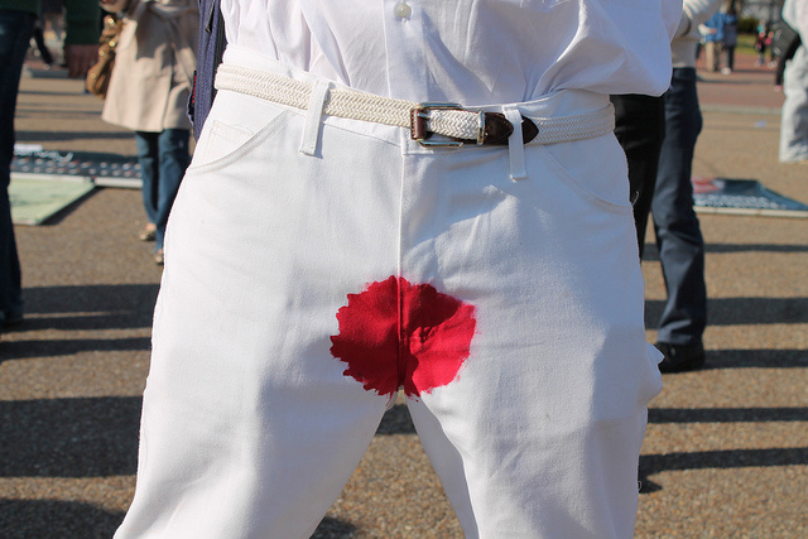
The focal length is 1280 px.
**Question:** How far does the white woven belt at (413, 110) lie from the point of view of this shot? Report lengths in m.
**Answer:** Somewhere near 1.139 m.

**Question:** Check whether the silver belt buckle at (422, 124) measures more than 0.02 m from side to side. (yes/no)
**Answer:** Yes

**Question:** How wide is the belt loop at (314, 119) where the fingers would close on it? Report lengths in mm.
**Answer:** About 15 mm, judging by the image.

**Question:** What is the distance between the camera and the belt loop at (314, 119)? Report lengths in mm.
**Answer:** Roughly 1146 mm.

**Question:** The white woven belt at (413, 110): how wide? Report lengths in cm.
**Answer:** The white woven belt at (413, 110): about 3.0 cm.

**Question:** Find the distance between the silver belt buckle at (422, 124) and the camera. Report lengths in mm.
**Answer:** Around 1136 mm.

